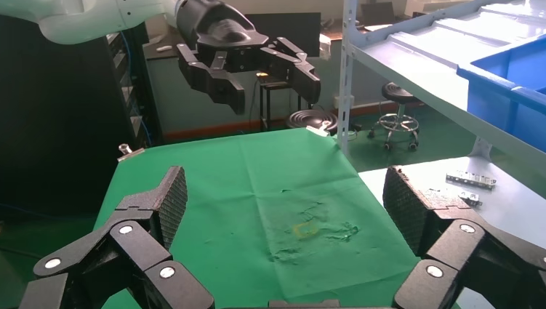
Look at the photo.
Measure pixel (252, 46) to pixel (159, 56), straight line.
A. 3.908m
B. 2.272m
B

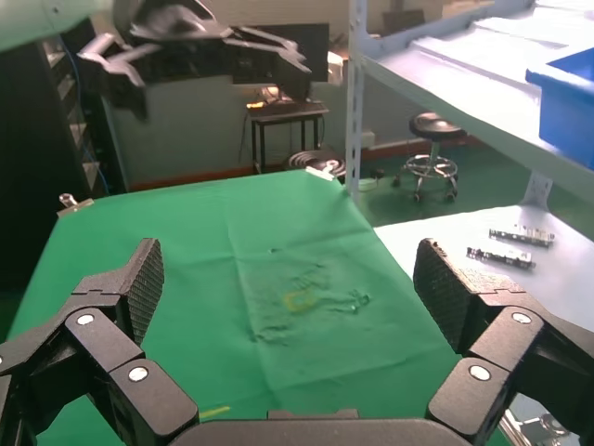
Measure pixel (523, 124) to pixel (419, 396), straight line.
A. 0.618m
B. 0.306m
B

